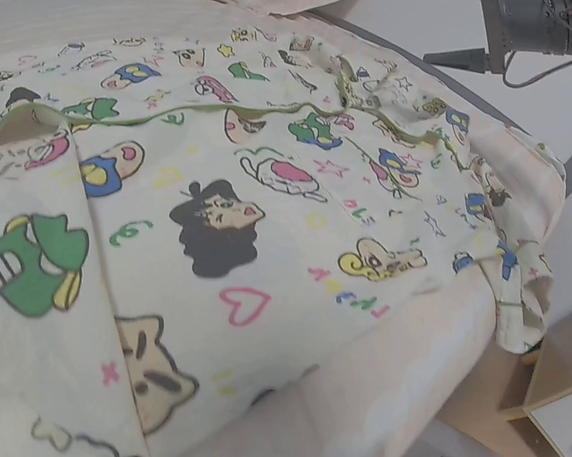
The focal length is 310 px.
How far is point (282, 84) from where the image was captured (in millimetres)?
323

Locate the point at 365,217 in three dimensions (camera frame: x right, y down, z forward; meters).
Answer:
(0.050, -0.008, 0.199)

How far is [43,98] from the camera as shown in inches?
8.56

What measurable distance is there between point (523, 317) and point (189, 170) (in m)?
0.26

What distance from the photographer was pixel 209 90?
25.5cm

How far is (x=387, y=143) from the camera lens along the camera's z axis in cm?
30.0

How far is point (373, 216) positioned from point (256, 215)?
0.08 metres

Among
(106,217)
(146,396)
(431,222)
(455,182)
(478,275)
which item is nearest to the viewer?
(146,396)

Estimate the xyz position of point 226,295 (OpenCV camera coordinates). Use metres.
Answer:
(-0.025, 0.028, 0.130)

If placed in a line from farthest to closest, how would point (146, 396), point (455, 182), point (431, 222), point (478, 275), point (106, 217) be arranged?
point (455, 182), point (431, 222), point (478, 275), point (106, 217), point (146, 396)

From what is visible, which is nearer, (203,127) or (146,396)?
(146,396)

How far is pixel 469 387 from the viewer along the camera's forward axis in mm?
686

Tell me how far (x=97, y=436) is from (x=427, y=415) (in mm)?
151

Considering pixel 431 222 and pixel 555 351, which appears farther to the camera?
pixel 555 351

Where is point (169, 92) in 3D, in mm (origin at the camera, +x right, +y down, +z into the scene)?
(-92, -114, 248)

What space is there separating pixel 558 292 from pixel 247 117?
98.5 cm

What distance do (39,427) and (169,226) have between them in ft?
0.34

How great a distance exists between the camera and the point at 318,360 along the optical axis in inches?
4.55

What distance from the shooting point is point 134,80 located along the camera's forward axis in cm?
26.4

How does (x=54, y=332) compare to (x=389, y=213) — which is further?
(x=389, y=213)

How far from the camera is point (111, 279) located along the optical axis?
121mm

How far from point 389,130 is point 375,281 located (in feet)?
0.72

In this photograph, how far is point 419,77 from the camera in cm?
72.0
